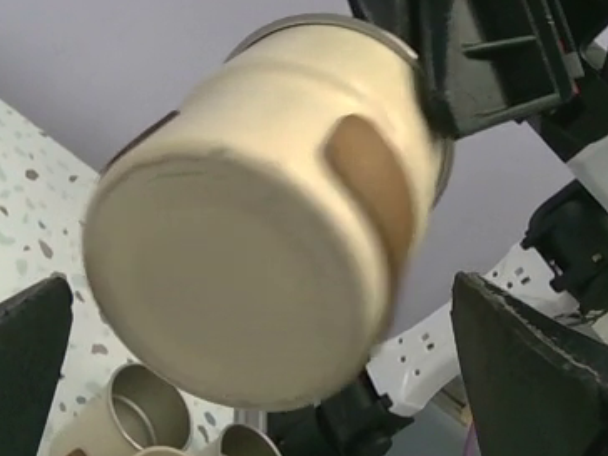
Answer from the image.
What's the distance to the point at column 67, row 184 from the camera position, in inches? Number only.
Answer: 29
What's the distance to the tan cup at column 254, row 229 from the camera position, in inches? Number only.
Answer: 5
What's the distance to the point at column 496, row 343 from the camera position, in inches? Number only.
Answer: 5
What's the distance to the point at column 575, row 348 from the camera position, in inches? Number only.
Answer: 4
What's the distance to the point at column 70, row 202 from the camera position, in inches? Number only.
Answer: 28
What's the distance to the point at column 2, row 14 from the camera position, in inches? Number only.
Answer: 29
